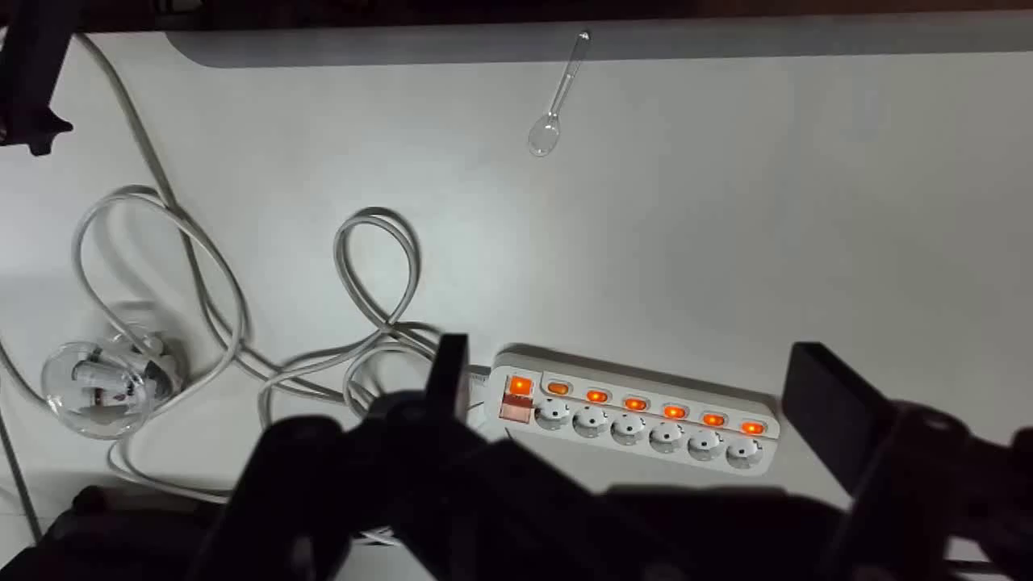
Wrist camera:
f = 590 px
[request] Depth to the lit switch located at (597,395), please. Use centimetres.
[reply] 63.1 centimetres
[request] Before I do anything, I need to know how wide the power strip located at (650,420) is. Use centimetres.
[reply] 9.2 centimetres
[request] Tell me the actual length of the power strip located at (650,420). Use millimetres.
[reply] 319 millimetres
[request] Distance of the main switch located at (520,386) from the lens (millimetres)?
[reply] 634 millimetres
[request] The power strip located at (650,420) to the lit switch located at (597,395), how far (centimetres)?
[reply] 6.3 centimetres
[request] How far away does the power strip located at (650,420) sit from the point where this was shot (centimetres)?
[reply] 63.6 centimetres
